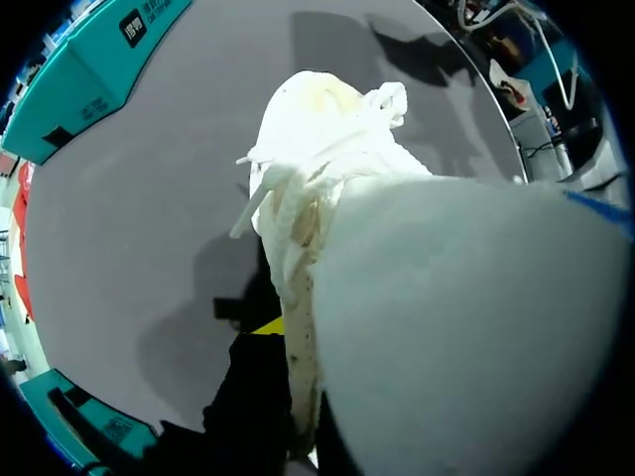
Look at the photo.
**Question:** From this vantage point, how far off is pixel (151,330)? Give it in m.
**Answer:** 0.136

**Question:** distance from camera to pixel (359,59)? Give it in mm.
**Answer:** 179

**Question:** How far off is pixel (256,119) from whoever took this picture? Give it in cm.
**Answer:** 16.0

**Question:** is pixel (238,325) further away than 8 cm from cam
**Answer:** Yes.

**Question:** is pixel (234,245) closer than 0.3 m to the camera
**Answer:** Yes.

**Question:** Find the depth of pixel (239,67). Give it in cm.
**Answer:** 16.3

